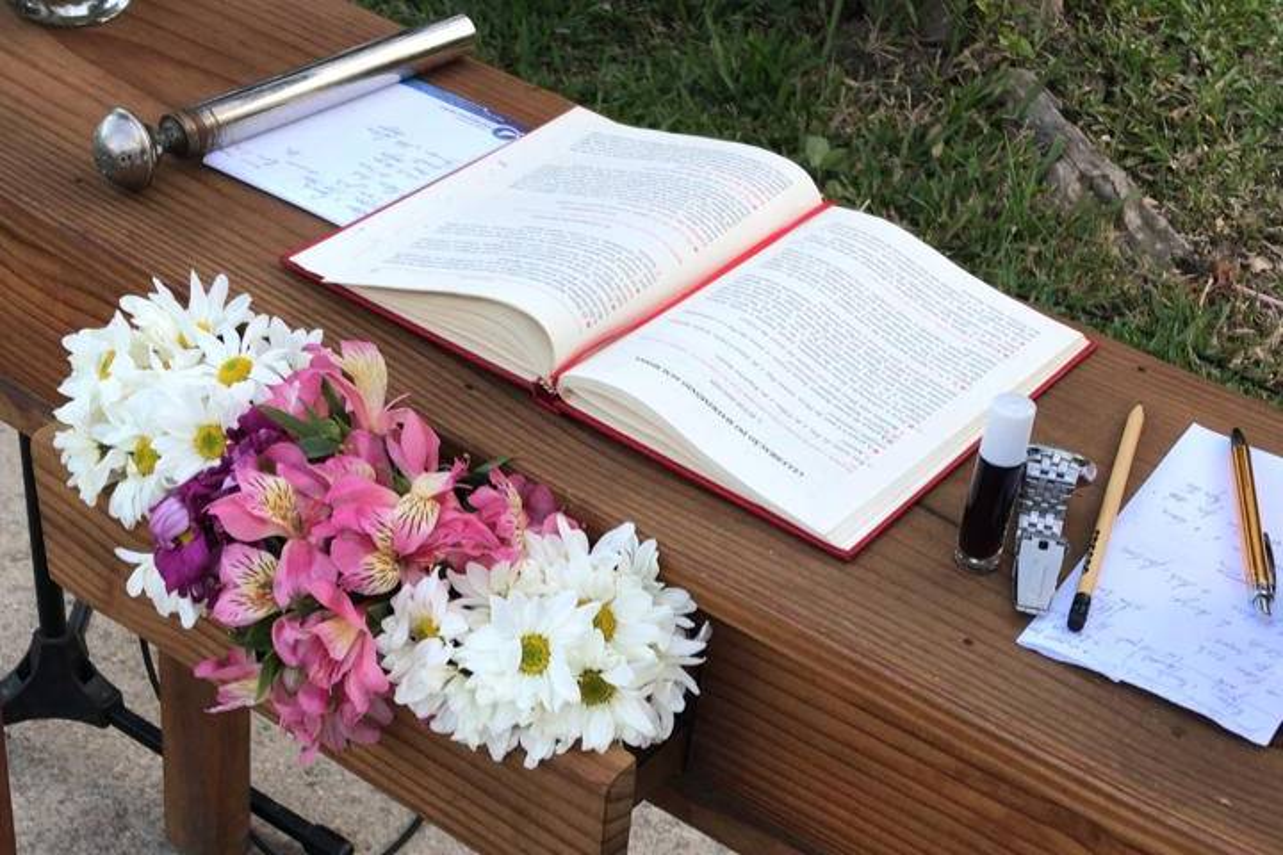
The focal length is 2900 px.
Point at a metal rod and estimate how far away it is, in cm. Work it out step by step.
Position in the image: (271, 100)
Edges: (97, 161), (474, 29)
Size in pixels = sqrt((474 - 97)**2 + (161 - 29)**2) = 399 px
Actual size ~ 23.4 cm
Distance from the camera = focal length * actual size / size in pixels = 2900 * 23.4 / 399 = 170.1 cm
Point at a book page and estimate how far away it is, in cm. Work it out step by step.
Position in the image: (574, 227)
Edges: (300, 262), (817, 191)
Size in pixels = sqrt((817 - 300)**2 + (262 - 191)**2) = 522 px
Actual size ~ 28.1 cm
Distance from the camera = focal length * actual size / size in pixels = 2900 * 28.1 / 522 = 156.1 cm
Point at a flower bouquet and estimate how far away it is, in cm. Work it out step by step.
Position in the image: (360, 545)
Edges: (72, 364), (670, 727)
Size in pixels = sqrt((670 - 72)**2 + (727 - 364)**2) = 700 px
Actual size ~ 33.0 cm
Distance from the camera = focal length * actual size / size in pixels = 2900 * 33.0 / 700 = 136.7 cm
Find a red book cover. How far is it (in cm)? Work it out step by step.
Position in the image: (631, 444)
Edges: (282, 259), (952, 465)
Size in pixels = sqrt((952 - 282)**2 + (465 - 259)**2) = 701 px
Actual size ~ 36.0 cm
Distance from the camera = focal length * actual size / size in pixels = 2900 * 36.0 / 701 = 148.9 cm
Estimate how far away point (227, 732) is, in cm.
189.5
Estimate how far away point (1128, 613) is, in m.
1.374
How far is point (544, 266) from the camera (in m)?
1.496
